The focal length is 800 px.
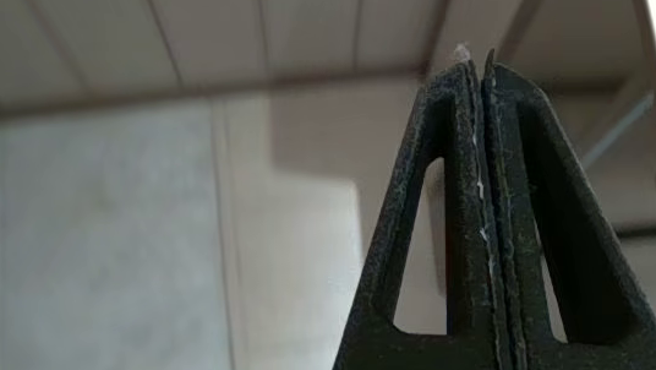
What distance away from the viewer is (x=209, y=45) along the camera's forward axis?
988mm

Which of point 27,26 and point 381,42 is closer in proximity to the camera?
point 27,26

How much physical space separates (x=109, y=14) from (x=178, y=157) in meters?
0.281

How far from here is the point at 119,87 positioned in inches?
41.70

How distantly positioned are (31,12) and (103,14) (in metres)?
0.071

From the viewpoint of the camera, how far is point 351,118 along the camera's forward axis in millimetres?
1135

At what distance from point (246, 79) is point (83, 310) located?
365 millimetres

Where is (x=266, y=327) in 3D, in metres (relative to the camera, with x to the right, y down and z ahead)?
(-0.081, 0.186, 1.097)

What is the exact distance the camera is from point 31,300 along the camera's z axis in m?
1.086

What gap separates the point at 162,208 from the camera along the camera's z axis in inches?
43.68

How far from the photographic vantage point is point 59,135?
111.3 centimetres

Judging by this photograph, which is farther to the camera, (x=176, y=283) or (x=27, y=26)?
(x=176, y=283)

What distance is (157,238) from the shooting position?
3.622 feet

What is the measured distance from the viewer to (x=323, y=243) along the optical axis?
111.4 cm

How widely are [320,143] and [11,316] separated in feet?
1.482

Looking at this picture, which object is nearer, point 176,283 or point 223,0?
point 223,0

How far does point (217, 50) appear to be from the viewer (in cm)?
100.7

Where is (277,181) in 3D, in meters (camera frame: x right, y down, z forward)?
(-0.070, -0.006, 1.123)

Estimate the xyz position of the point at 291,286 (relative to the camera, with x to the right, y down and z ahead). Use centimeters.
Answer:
(-4.8, 13.3, 110.5)

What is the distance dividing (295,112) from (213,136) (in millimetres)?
117

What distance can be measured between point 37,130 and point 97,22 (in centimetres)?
27.5
